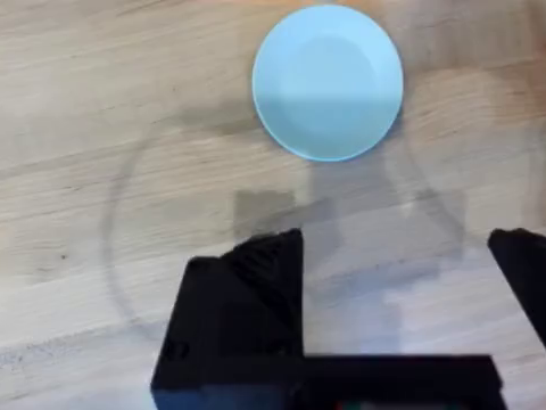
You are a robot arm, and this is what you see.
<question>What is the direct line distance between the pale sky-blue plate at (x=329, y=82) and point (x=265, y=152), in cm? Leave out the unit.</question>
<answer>7</answer>
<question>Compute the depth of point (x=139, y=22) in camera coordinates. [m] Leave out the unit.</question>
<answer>0.32</answer>
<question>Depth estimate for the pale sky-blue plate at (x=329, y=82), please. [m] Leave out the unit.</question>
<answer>0.32</answer>
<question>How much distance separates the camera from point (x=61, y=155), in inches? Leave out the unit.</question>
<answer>13</answer>
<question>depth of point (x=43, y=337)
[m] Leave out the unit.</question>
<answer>0.35</answer>
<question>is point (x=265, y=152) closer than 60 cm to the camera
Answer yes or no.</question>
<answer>Yes</answer>
